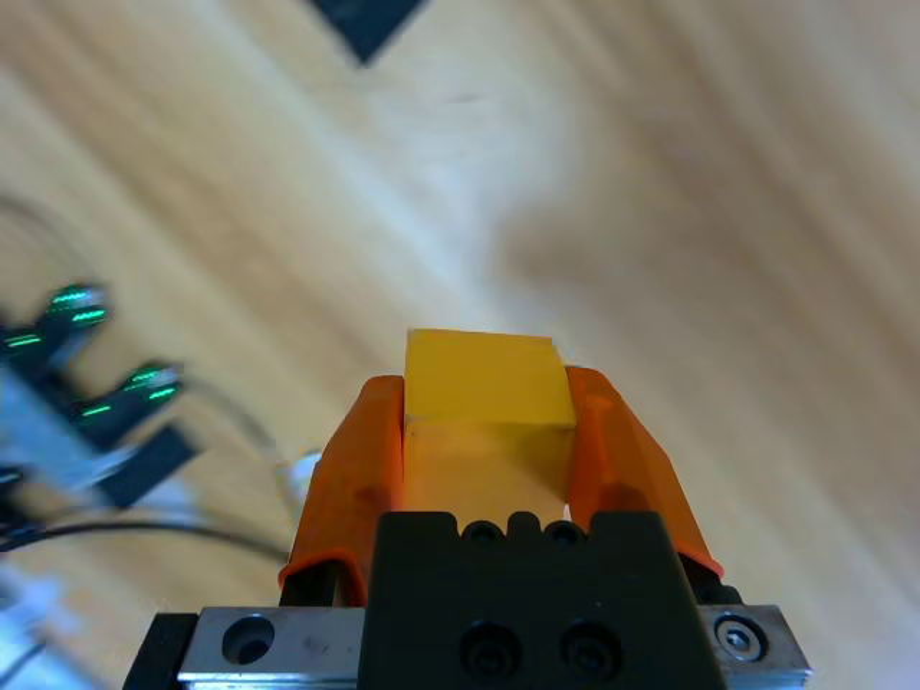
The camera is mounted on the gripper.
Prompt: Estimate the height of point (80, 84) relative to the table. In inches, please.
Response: Relative to the table, the height of point (80, 84) is 0.0 inches.

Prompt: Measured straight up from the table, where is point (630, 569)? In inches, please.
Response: Measured up from the table, point (630, 569) is at 6.7 inches.

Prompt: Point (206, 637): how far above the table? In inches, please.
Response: Measured up from the table, point (206, 637) is at 7.1 inches.

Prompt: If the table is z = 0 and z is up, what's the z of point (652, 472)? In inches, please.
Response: Measured up from the table, point (652, 472) is at 5.5 inches.

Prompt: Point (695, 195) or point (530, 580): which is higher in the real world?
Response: The one that's higher is point (530, 580).

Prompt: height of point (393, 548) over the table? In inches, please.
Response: Measured up from the table, point (393, 548) is at 6.8 inches.

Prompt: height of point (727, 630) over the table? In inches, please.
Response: Measured up from the table, point (727, 630) is at 6.7 inches.

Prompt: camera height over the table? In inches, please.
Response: The lens's height over the table is 9.1 inches.

